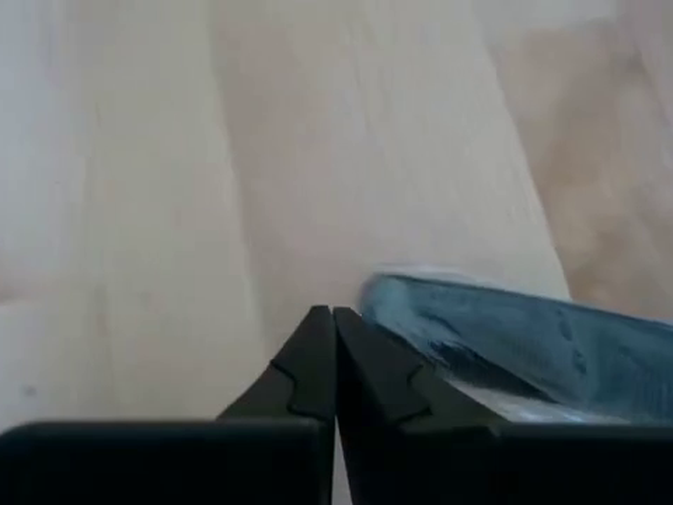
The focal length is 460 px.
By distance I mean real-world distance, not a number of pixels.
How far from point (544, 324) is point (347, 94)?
0.307 ft

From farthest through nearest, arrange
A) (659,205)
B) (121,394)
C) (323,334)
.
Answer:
1. (659,205)
2. (121,394)
3. (323,334)

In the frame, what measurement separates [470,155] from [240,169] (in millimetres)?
74

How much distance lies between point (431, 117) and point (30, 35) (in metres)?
0.14

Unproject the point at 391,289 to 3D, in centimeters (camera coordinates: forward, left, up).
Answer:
(13.8, -1.6, -1.1)

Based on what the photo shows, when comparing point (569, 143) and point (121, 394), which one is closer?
point (121, 394)

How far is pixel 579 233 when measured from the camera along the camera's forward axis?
146mm

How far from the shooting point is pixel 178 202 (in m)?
0.14

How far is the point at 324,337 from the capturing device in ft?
0.28

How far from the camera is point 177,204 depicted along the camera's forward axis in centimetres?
14.1

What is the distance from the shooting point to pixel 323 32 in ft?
0.52

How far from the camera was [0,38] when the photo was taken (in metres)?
0.15

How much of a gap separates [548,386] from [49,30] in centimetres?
20.0

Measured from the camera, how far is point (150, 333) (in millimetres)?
132

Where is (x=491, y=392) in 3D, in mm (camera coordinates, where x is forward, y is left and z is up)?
(133, -43, -39)

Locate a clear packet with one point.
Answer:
(575, 357)

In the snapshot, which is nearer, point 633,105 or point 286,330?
point 286,330

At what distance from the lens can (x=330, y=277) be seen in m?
0.14
